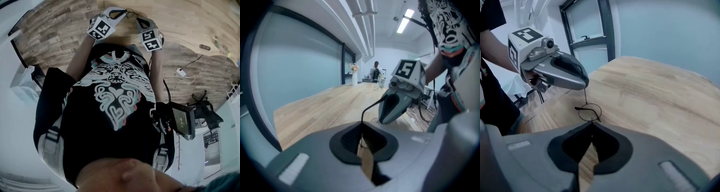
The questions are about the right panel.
- Could you work out the distance between the round lens at pixel (x=589, y=111) and the point at (x=617, y=108)? [centimeters] Number only.
= 6.8
- The point at (x=612, y=44) is how far from the point at (x=604, y=115)? [centimeters] Number only.
= 92.4
- Estimate the distance that separates the point at (x=564, y=40) and the point at (x=534, y=64). [centimeters] Number only.
= 150.9
- what is distance between the point at (x=546, y=73) and the point at (x=644, y=107)
[centimeters] Number only.
= 22.2
- From this vantage point, how far off is the round lens at pixel (x=589, y=111)? [centimeters] Number only.
= 16.9
- what is distance of the point at (x=604, y=115) to the camera
[centimeters] Number only.
= 15.8
- What's the camera depth reading for the point at (x=546, y=73)? [centimeters] Number only.
= 9.5
- Ranking the point at (x=644, y=107) and the point at (x=534, y=64) by distance from the camera, which comes out farther?
= point at (x=644, y=107)
